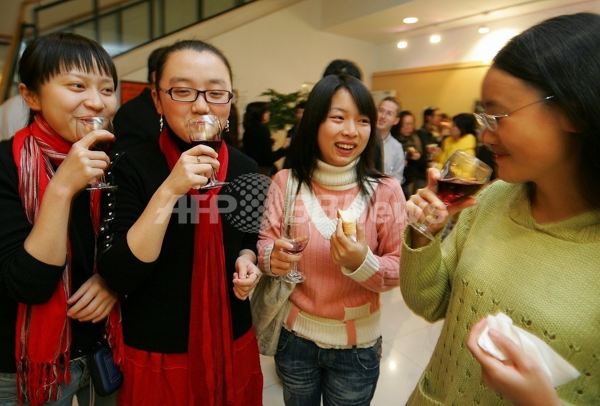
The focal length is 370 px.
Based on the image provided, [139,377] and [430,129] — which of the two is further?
[430,129]

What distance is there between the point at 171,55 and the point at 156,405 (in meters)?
1.10

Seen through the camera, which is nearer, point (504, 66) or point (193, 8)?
point (504, 66)

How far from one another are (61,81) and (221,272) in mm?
738

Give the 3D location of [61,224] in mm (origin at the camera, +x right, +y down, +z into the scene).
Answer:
(-630, 56, 975)

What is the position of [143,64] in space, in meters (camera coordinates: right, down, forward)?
(-2.56, -2.27, 6.04)

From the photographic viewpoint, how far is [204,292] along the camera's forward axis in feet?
3.77

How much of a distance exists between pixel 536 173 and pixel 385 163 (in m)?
2.76

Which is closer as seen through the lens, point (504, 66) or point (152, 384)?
point (504, 66)

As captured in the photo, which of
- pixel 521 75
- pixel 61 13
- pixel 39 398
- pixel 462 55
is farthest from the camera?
pixel 462 55

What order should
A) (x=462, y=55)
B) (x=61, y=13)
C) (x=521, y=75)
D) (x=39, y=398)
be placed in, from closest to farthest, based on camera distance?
(x=521, y=75), (x=39, y=398), (x=61, y=13), (x=462, y=55)

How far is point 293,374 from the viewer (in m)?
1.41

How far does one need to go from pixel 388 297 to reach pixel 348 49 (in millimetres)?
6347

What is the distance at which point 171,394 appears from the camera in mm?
1180

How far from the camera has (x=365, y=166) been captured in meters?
1.46

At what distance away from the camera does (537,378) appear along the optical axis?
0.67m

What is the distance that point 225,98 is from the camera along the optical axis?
118cm

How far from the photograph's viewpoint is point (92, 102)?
3.67 feet

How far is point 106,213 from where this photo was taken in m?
1.12

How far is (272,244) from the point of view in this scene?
4.46ft

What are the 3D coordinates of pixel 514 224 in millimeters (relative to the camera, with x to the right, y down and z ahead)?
(553, 54, 950)

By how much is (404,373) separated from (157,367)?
6.75ft

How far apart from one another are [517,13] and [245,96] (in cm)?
491
